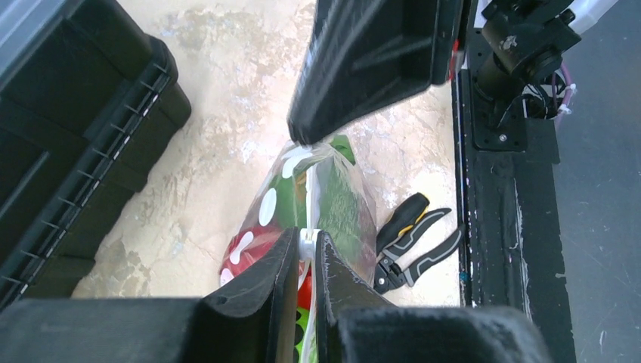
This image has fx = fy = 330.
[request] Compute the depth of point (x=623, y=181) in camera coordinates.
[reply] roughly 421mm
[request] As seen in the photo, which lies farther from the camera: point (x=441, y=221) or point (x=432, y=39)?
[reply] point (x=441, y=221)
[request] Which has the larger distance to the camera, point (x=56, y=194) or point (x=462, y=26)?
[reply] point (x=56, y=194)
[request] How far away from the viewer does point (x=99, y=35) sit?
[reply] roughly 294mm
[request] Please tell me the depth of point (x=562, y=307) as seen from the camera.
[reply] roughly 378mm
